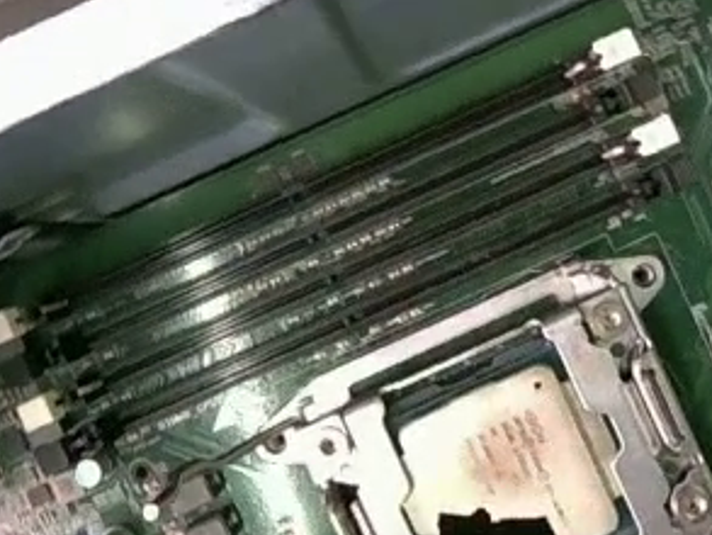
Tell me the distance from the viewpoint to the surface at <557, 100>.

About 217 millimetres.

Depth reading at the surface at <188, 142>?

About 194 millimetres.

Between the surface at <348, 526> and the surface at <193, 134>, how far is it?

About 98 millimetres.

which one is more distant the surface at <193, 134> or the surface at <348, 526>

The surface at <348, 526>.

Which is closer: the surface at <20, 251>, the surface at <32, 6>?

The surface at <32, 6>.

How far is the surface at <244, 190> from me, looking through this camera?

About 227 millimetres.

